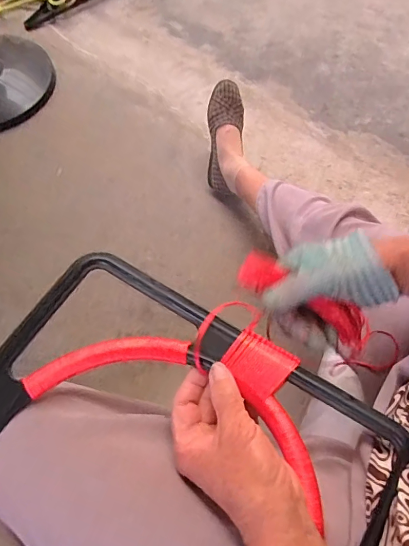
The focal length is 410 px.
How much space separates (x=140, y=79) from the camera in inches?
47.97

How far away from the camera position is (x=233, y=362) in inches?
13.32

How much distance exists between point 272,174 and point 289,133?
5.64 inches

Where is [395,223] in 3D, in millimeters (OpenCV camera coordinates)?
(469, -120, 961)

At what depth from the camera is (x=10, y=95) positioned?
5.127ft

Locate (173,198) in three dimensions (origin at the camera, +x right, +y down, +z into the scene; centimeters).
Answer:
(-7.1, -18.1, 102.6)

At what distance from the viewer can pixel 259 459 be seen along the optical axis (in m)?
0.271

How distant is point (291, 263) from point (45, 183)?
0.892m

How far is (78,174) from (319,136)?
0.652 meters

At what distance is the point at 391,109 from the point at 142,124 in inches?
27.09

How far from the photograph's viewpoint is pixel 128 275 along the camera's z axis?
372mm

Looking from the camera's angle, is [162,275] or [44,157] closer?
[162,275]

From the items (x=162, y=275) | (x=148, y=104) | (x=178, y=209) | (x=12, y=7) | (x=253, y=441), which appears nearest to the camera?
(x=253, y=441)

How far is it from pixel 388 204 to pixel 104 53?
0.980 meters

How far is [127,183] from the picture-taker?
1.059 metres

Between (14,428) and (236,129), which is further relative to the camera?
(236,129)

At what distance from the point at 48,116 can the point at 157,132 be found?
286mm

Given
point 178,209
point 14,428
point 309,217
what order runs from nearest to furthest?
point 14,428 → point 309,217 → point 178,209

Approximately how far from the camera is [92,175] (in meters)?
1.089

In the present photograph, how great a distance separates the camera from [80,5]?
140.1cm

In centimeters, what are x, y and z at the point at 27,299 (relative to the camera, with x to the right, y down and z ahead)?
(-38.4, 6.2, 94.1)

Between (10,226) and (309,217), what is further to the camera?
(10,226)

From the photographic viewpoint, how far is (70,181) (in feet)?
3.562
